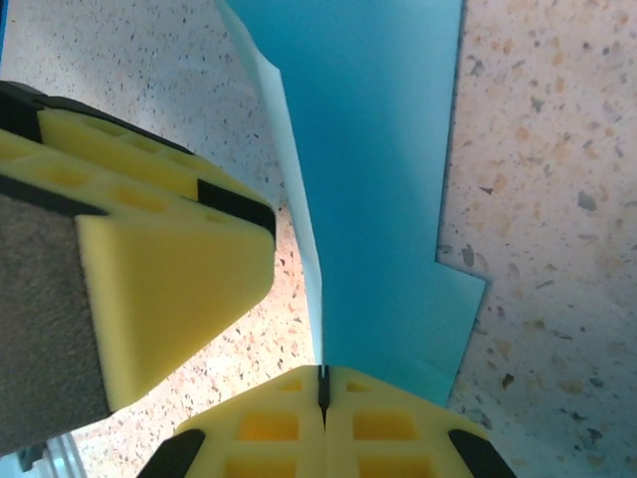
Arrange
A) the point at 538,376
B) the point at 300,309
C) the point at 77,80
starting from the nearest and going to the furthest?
the point at 538,376 → the point at 300,309 → the point at 77,80

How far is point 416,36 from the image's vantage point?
10.2 centimetres

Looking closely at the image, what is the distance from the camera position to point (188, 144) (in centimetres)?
17.4

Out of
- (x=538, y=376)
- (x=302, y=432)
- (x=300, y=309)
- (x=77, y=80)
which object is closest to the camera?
(x=302, y=432)

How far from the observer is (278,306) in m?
0.137

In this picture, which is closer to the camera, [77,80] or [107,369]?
[107,369]

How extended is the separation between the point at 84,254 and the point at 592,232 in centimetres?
9.2

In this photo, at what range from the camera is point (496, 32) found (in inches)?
3.53

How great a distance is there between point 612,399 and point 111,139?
122 mm

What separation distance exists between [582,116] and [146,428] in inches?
8.75

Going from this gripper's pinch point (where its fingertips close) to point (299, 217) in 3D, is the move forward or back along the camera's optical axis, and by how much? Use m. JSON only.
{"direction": "forward", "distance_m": 0.036}

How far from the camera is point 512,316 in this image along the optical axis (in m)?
0.087

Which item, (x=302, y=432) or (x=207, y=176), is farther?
(x=207, y=176)

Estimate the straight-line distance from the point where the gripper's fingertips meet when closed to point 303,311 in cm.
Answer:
3.8

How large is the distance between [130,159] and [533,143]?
93 millimetres

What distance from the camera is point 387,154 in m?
0.108

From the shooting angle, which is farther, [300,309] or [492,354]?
[300,309]

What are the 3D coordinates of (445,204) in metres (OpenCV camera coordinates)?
(0.031, -0.010, 0.098)

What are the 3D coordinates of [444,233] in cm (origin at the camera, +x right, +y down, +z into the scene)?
(3.1, -0.2, 9.8)

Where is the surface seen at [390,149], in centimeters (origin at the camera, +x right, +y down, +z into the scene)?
(1.9, -2.6, 10.7)

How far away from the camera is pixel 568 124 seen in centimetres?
8.0

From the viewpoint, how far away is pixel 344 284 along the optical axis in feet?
0.383

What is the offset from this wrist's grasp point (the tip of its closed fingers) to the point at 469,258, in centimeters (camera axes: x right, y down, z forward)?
(3.5, -3.1, 0.1)

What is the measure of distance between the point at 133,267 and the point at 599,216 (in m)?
0.087

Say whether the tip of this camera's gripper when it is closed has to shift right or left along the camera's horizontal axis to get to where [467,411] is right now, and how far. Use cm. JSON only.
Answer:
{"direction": "right", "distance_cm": 3.4}

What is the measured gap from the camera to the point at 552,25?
82 mm

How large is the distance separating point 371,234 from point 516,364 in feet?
0.159
